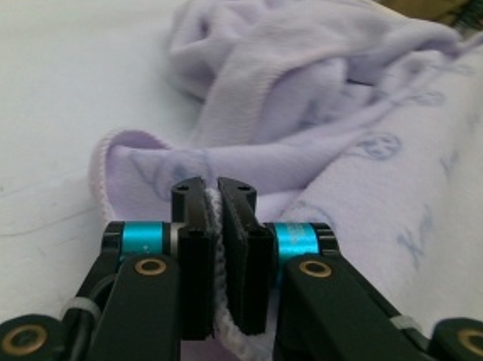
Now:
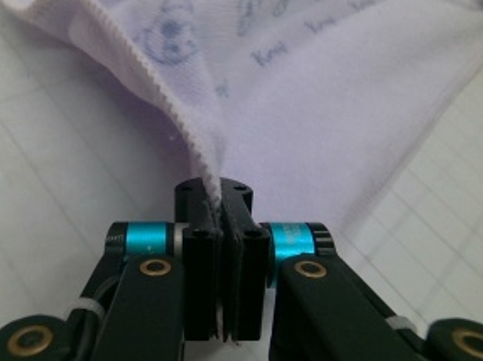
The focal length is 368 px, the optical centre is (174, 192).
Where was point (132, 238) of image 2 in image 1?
moved
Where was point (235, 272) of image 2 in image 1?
on the gripper
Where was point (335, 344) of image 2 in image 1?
on the gripper
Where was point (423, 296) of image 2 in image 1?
out of view
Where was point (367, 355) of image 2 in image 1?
on the gripper
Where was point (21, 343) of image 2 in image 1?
on the gripper
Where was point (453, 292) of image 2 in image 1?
out of view
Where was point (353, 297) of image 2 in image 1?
on the gripper
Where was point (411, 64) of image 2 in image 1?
out of view
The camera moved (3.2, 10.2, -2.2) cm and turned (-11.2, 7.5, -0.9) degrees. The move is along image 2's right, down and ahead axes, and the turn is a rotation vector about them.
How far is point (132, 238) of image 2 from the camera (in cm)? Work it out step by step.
In image 1: it moved, so can't triangulate
Estimated depth ≈ 8.0 cm
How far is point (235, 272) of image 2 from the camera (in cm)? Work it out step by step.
In image 1: it moves with the camera, so can't triangulate
Estimated depth ≈ 7.7 cm
